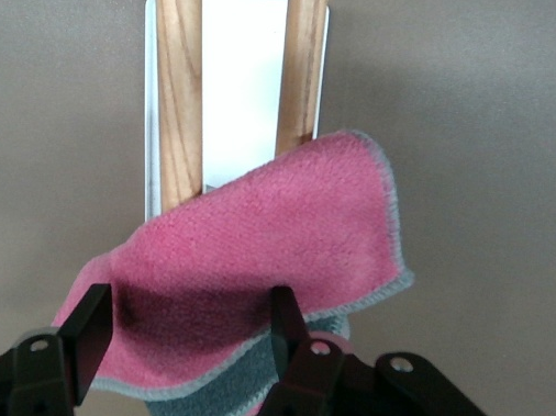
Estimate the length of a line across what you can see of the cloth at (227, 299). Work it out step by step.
True size ≈ 13.3 cm
Endpoints: (96, 387), (394, 188)
Size in the image = √((394 − 96)² + (387 − 188)²) = 358 px
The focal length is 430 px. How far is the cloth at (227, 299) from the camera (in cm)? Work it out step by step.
Distance = focal length × true size ÷ size in the image = 430 × 13.3 ÷ 358 = 16.0 cm
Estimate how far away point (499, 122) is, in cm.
26.7
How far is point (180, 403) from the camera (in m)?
0.161
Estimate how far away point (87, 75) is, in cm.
26.6
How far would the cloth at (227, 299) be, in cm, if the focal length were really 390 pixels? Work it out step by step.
Distance = focal length × true size ÷ size in the image = 390 × 13.3 ÷ 358 = 14.5 cm
